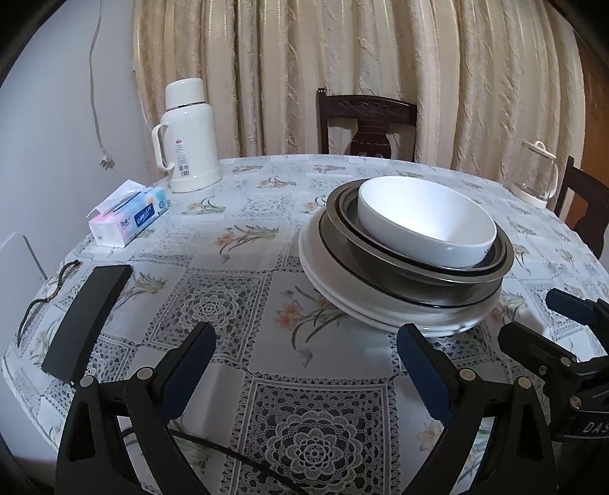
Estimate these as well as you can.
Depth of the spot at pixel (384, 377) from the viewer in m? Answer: 0.141 meters
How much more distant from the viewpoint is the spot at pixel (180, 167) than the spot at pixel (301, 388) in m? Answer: 0.266 meters
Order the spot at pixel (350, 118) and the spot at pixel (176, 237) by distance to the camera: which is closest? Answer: the spot at pixel (176, 237)
